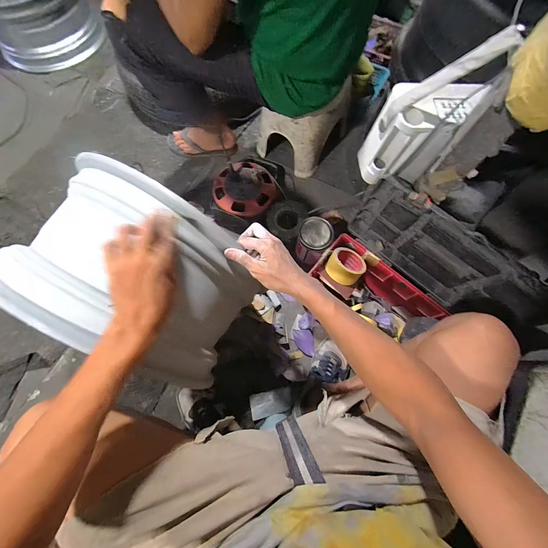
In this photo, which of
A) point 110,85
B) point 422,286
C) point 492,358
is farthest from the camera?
point 110,85

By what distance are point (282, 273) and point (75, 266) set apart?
1.262 ft

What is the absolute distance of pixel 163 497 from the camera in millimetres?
323

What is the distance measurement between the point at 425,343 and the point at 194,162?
88.2 cm

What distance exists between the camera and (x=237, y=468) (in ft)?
1.175

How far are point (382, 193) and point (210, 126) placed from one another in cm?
62.7

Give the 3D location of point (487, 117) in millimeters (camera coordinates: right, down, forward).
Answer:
(294, -217, 341)

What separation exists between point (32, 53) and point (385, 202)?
5.166 ft

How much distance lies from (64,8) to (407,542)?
1.823 m

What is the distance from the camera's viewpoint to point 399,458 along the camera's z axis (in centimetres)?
35.6

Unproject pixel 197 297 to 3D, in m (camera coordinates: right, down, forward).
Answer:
(-0.126, 0.039, 0.404)

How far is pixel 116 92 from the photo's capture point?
970mm

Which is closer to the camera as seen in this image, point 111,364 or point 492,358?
point 111,364

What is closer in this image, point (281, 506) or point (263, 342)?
point (281, 506)

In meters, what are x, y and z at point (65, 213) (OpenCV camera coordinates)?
(-0.363, -0.104, 0.428)

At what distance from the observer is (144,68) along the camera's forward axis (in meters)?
0.558

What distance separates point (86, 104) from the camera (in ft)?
3.119

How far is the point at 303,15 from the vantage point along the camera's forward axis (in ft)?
1.566

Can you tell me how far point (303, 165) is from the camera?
836mm

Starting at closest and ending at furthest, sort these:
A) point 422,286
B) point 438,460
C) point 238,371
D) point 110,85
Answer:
point 438,460 < point 422,286 < point 238,371 < point 110,85

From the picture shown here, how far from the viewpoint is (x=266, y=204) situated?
2.585ft

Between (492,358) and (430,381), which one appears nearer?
(430,381)

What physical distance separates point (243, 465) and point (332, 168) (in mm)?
927
